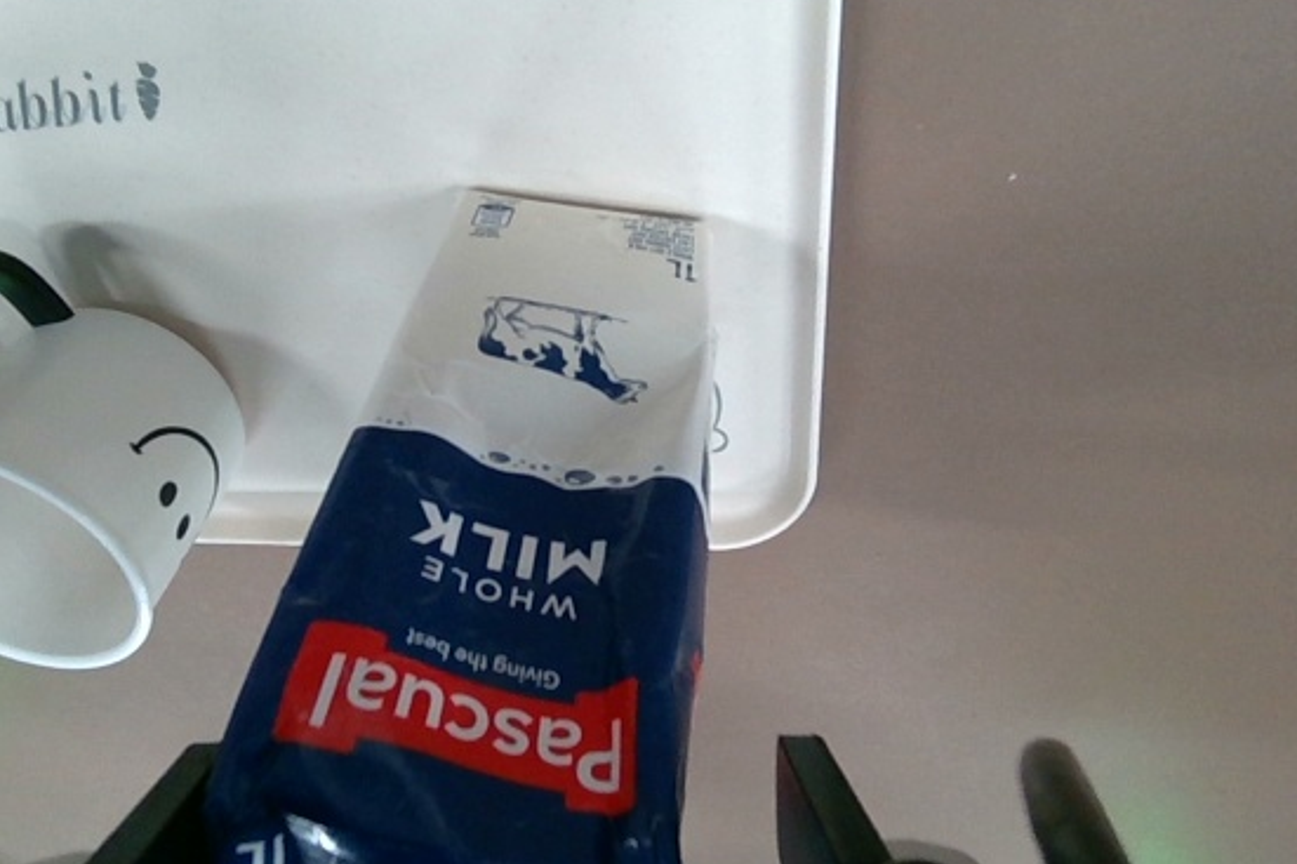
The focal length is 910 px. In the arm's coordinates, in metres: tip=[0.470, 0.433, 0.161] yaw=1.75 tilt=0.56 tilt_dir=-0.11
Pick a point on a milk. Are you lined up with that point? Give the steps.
Milk: at (516, 559)
Spot straight below the gripper: (615, 302)
Offset right in the picture ≈ -0.001 m
Offset up in the picture ≈ 0.029 m (as if seen from straight overhead; perspective puts the point's pixel below the landing spot)
Picture right, in the arm's axes = (cos(yaw), sin(yaw)) = (cos(1.75), sin(1.75)) = (-0.178, 0.984)
Picture up, in the arm's axes = (-sin(yaw), cos(yaw)) = (-0.984, -0.178)
Move = offset right × picture right + offset up × picture up = -0.001 × (-0.178, 0.984) + 0.029 × (-0.984, -0.178) = (-0.028, -0.006) m
New position = tip + move = (0.470, 0.433) + (-0.028, -0.006) = (0.442, 0.427) m
Distance to move = √((-0.028)² + (-0.006)²) = 0.029 m
Lined up (within 0.02 m)? 0.029 ≥ 0.02, so no
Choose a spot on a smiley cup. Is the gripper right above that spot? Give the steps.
Smiley cup: at (69, 500)
Spot straight below the gripper: (615, 302)
Offset right in the picture ≈ -0.140 m
Offset up in the picture ≈ -0.023 m
Picture right, in the arm's axes = (cos(yaw), sin(yaw)) = (cos(1.75), sin(1.75)) = (-0.178, 0.984)
Picture up, in the arm's axes = (-sin(yaw), cos(yaw)) = (-0.984, -0.178)
Move = offset right × picture right + offset up × picture up = -0.140 × (-0.178, 0.984) + (-0.023) × (-0.984, -0.178) = (0.048, -0.134) m
New position = tip + move = (0.470, 0.433) + (0.048, -0.134) = (0.518, 0.299) m
Distance to move = √(0.048² + (-0.134)²) = 0.142 m
Lined up (within 0.02 m)? 0.142 ≥ 0.02, so no
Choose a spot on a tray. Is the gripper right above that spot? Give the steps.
Tray: at (401, 64)
Spot straight below the gripper: (615, 302)
Offset right in the picture ≈ -0.061 m
Offset up in the picture ≈ 0.072 m
Picture right, in the arm's axes = (cos(yaw), sin(yaw)) = (cos(1.75), sin(1.75)) = (-0.178, 0.984)
Picture up, in the arm's axes = (-sin(yaw), cos(yaw)) = (-0.984, -0.178)
Move = offset right × picture right + offset up × picture up = -0.061 × (-0.178, 0.984) + 0.072 × (-0.984, -0.178) = (-0.060, -0.073) m
New position = tip + move = (0.470, 0.433) + (-0.060, -0.073) = (0.410, 0.360) m
Distance to move = √((-0.060)² + (-0.073)²) = 0.094 m
Lined up (within 0.02 m)? 0.094 ≥ 0.02, so no
